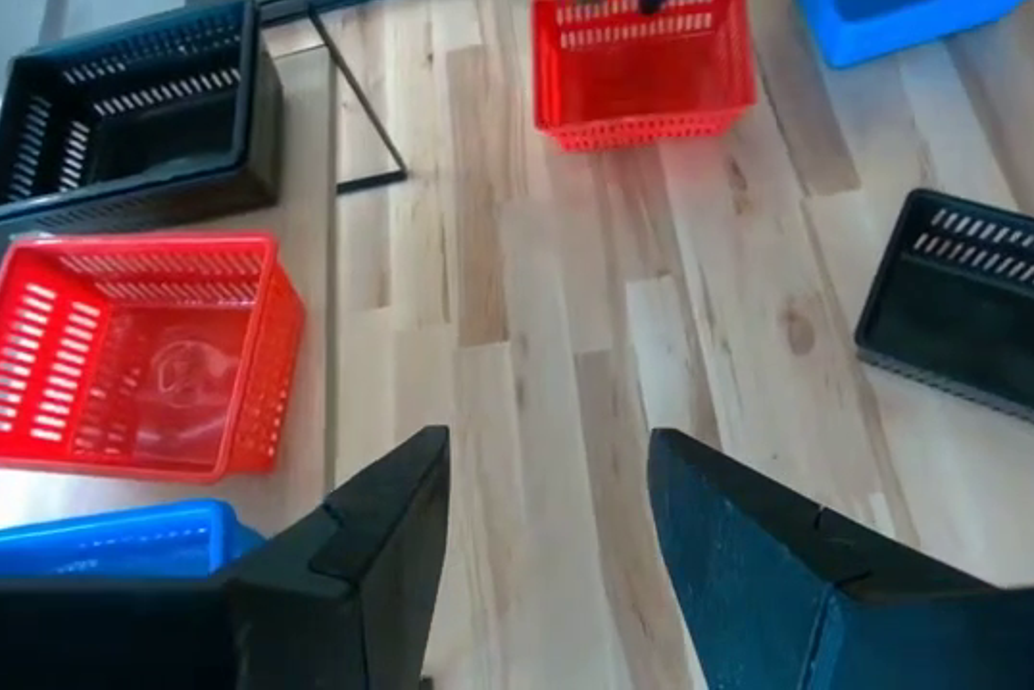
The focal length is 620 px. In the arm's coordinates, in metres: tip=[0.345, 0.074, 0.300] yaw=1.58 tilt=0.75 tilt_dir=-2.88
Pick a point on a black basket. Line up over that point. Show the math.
Black basket: pixel (988, 323)
Going straight down, the gripper lands at: (634, 558)
Offset right in the image ≈ 0.234 m
Offset up in the image ≈ 0.139 m
Image right, in the arm's axes = (cos(yaw), sin(yaw)) = (cos(1.58), sin(1.58)) = (-0.009, 1.000)
Image up, in the arm's axes = (-sin(yaw), cos(yaw)) = (-1.000, -0.009)
Move = offset right × image right + offset up × image up = 0.234 × (-0.009, 1.000) + 0.139 × (-1.000, -0.009) = (-0.141, 0.233) m
Goal = tip + move = (0.345, 0.074) + (-0.141, 0.233) = (0.204, 0.307) m
Length of the move = √((-0.141)² + 0.233²) = 0.272 m
Lined up before the move (within 0.02 m)? 0.272 ≥ 0.02, so no
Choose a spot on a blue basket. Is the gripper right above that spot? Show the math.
Blue basket: pixel (177, 539)
Going straight down, the gripper lands at: (634, 558)
Offset right in the image ≈ -0.187 m
Offset up in the image ≈ 0.000 m
Image right, in the arm's axes = (cos(yaw), sin(yaw)) = (cos(1.58), sin(1.58)) = (-0.009, 1.000)
Image up, in the arm's axes = (-sin(yaw), cos(yaw)) = (-1.000, -0.009)
Move = offset right × image right + offset up × image up = -0.187 × (-0.009, 1.000) + 0.000 × (-1.000, -0.009) = (0.002, -0.187) m
Goal = tip + move = (0.345, 0.074) + (0.002, -0.187) = (0.347, -0.113) m
Length of the move = √(0.002² + (-0.187)²) = 0.187 m
Lined up (within 0.02 m)? 0.187 ≥ 0.02, so no
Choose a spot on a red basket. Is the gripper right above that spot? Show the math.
Red basket: pixel (129, 364)
Going straight down, the gripper lands at: (634, 558)
Offset right in the image ≈ -0.261 m
Offset up in the image ≈ 0.095 m
Image right, in the arm's axes = (cos(yaw), sin(yaw)) = (cos(1.58), sin(1.58)) = (-0.009, 1.000)
Image up, in the arm's axes = (-sin(yaw), cos(yaw)) = (-1.000, -0.009)
Move = offset right × image right + offset up × image up = -0.261 × (-0.009, 1.000) + 0.095 × (-1.000, -0.009) = (-0.093, -0.262) m
Goal = tip + move = (0.345, 0.074) + (-0.093, -0.262) = (0.252, -0.188) m
Length of the move = √((-0.093)² + (-0.262)²) = 0.278 m
Lined up (within 0.02 m)? 0.278 ≥ 0.02, so no
